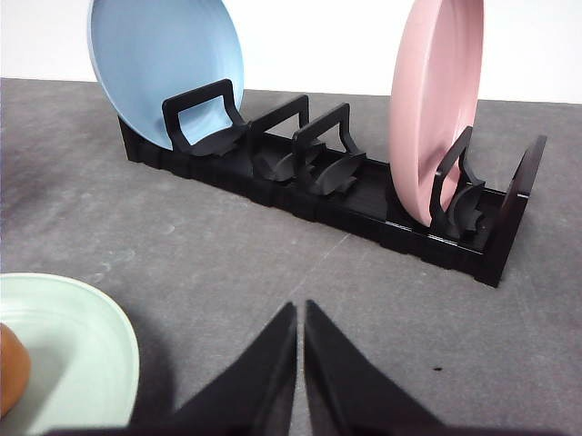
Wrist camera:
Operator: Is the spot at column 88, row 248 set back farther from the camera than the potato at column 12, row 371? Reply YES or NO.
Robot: YES
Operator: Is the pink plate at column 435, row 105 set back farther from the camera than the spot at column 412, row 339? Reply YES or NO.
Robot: YES
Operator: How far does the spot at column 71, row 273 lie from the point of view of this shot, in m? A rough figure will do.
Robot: Its depth is about 0.31 m.
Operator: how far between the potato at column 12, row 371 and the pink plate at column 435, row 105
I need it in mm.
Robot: They're about 356 mm apart.
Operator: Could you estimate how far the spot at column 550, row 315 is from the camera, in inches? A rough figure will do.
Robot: It's roughly 11 in from the lens.
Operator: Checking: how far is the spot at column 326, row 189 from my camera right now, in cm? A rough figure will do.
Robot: Roughly 38 cm from the viewpoint.
